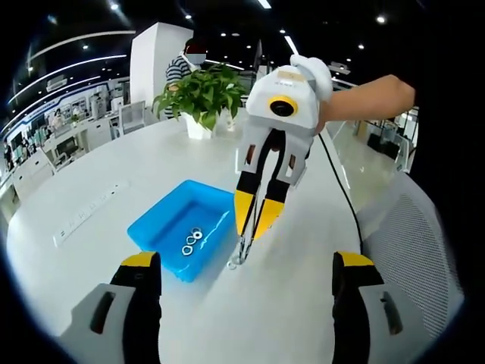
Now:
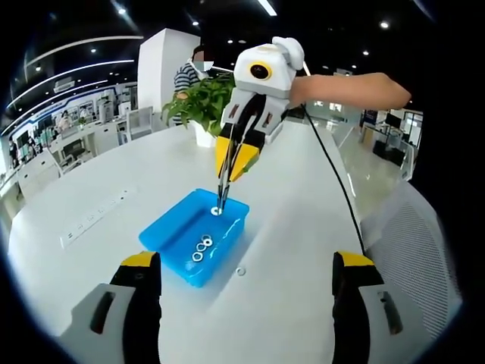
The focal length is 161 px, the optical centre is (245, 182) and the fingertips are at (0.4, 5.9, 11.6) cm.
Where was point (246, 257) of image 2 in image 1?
[238, 250]
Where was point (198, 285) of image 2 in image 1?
[188, 280]
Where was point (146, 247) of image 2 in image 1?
[135, 242]
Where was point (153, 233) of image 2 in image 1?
[142, 227]
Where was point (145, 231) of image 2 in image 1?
[133, 225]
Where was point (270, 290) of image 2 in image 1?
[263, 285]
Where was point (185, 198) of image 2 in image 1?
[173, 190]
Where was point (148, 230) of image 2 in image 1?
[136, 223]
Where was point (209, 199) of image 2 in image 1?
[198, 190]
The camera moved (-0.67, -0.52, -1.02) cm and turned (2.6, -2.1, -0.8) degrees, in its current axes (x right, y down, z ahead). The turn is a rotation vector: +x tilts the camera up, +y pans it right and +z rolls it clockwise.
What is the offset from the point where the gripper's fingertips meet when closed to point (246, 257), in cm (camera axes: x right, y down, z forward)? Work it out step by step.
In image 1: (238, 250)
Lens distortion: small
Corrected for the turn = (238, 250) rotated by (-2.6, 2.1, 0.8) degrees = (243, 259)
Parallax in x = 243 - 246 = -3 px, too small to triangulate
Depth by eye ≈ 25.0 cm
Right of the camera ≈ 0.2 cm
Down from the camera ≈ 12.6 cm
Offset = (right, down, depth) - fingertips = (0.2, 12.6, 25.0) - (0.4, 5.9, 11.6) = (-0.2, 6.7, 13.4) cm
If I closed now, would that point be between the fingertips? no
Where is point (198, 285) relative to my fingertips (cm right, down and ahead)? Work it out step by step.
In image 1: (188, 280)
Lens distortion: too large to triangulate
Depth by eye ≈ 18.6 cm
Right of the camera ≈ -6.7 cm
Down from the camera ≈ 14.6 cm
Offset = (right, down, depth) - fingertips = (-6.7, 14.6, 18.6) - (0.4, 5.9, 11.6) = (-7.1, 8.7, 7.0) cm
If I closed now, would that point be between the fingertips? no
